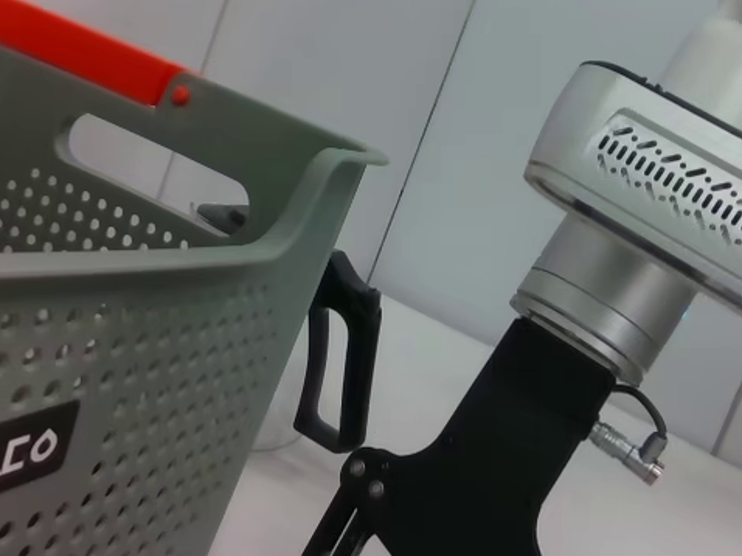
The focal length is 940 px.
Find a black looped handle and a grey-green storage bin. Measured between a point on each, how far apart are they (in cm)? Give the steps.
Black looped handle: at (342, 292), depth ~ 51.4 cm
Grey-green storage bin: at (121, 334), depth ~ 26.2 cm
Gap across the image ~ 4.0 cm
Depth gap = 51.4 - 26.2 = 25.2 cm
Distance = sqrt(gap across the image**2 + depth gap**2) = sqrt(4.0**2 + 25.2**2) = 25.5 cm
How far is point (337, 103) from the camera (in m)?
0.835
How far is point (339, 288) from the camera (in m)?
0.515
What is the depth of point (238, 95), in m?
0.429
